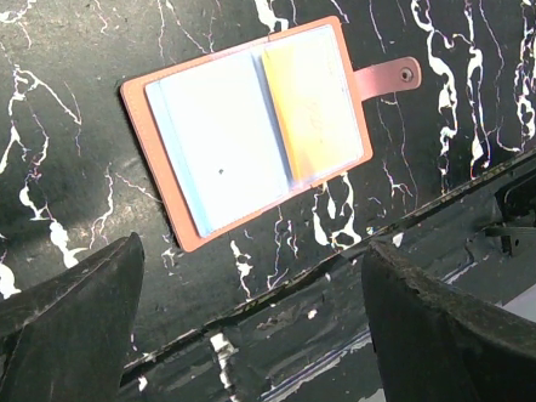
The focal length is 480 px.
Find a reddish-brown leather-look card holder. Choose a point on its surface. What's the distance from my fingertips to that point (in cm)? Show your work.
Where the fingertips would meet: at (249, 248), depth ≈ 14.9 cm
Reddish-brown leather-look card holder: at (388, 79), depth ≈ 33.2 cm
Ahead = object depth - fingertip depth = 33.2 - 14.9 = 18.3 cm
Right of the fingertips ≈ 9.5 cm
Down from the fingertips ≈ -9.5 cm
Total distance = √(ahead² + right² + down²) = √(18.3² + 9.5² + (-9.5)²) = 22.7 cm
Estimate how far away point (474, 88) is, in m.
0.404
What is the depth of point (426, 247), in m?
0.400
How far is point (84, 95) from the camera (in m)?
0.252
